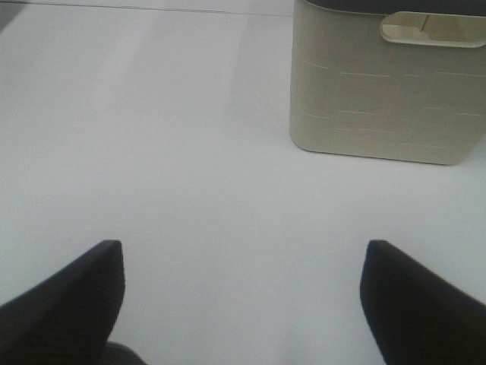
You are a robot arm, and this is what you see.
Q1. On which side, left or right, of the fingers is the beige bin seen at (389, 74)?
A1. right

Q2. Robot, how far forward along the gripper's axis is the beige bin from your fingertips (centimetres)?
A2. 25.4 cm

Q3. In the gripper's own frame, where vertically is the beige bin compared with the gripper's line of pointing (centimetres)?
A3. up 2.9 cm

